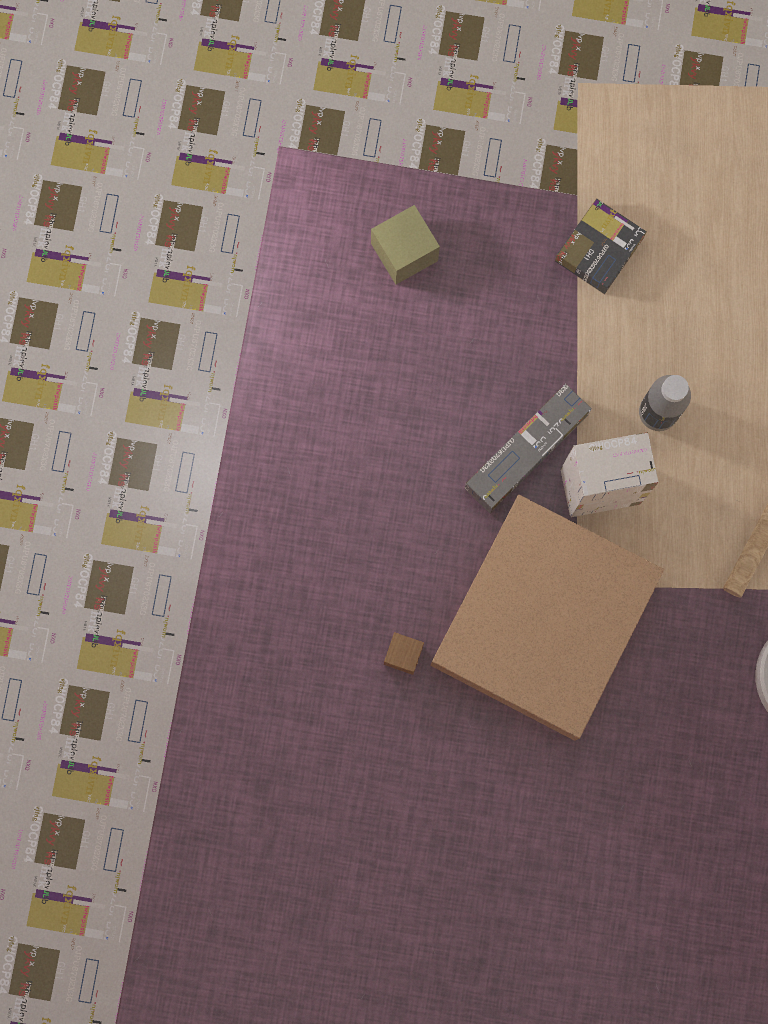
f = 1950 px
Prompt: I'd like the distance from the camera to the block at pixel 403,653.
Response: 7.7 ft

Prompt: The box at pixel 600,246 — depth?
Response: 8.0 ft

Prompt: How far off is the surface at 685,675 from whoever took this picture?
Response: 7.8 ft

